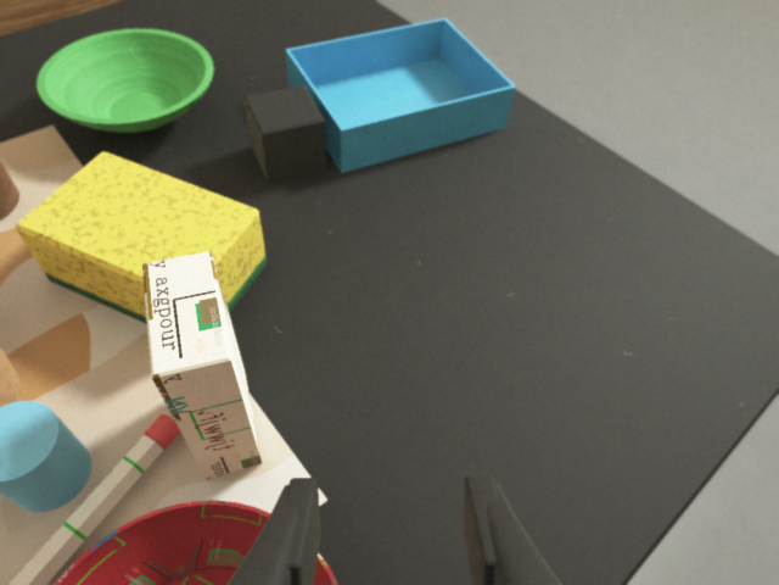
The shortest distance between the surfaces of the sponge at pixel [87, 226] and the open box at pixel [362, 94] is 8.1 centimetres.
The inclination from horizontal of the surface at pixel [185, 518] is 66 degrees.
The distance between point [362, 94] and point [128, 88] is 15.2 centimetres.
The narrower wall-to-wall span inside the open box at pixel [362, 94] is 8.5 centimetres.
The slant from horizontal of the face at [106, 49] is 51 degrees.
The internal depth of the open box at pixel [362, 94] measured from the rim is 2.9 centimetres.
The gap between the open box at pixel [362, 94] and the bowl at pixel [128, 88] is 4.7 centimetres.
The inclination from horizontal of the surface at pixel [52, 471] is 90 degrees.
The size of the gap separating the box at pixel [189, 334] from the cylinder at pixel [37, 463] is 4.2 centimetres.
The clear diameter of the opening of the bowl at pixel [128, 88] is 9.1 centimetres.
